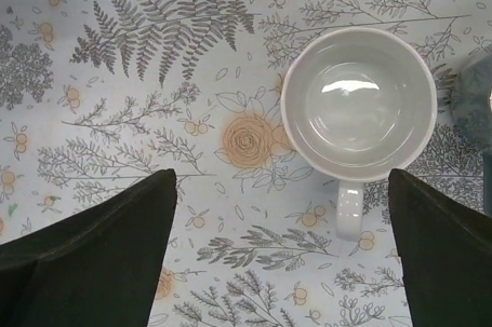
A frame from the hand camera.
### How far away does the mug located at [360, 105] sit from the point where this was shot? Round it. Tell me briefly.
32 centimeters.

### The mug located at [360, 105] is to the right of the end effector, true? Write 1 for yes and 0 for no.
1

